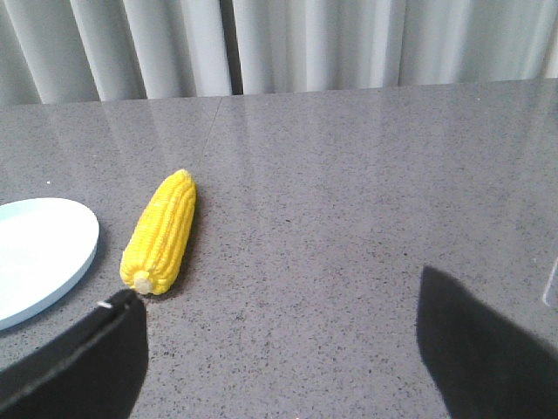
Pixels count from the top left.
Need depth of the spot at pixel (128,388) from the camera.
1) 10.3cm
2) 16.3cm
1) 10.3cm
Tell me which of the spot at pixel (512,219) and the spot at pixel (91,309) sits nearer to the lens.
1) the spot at pixel (91,309)
2) the spot at pixel (512,219)
1) the spot at pixel (91,309)
distance camera the spot at pixel (23,38)
1) 72.1cm
2) 36.7cm
1) 72.1cm
Does the gap between the lens and the spot at pixel (390,340) exceed 69cm?
1) No
2) Yes
1) No
Compare the spot at pixel (537,340) with the spot at pixel (389,154): which one is closer to the camera?
1) the spot at pixel (537,340)
2) the spot at pixel (389,154)
1) the spot at pixel (537,340)
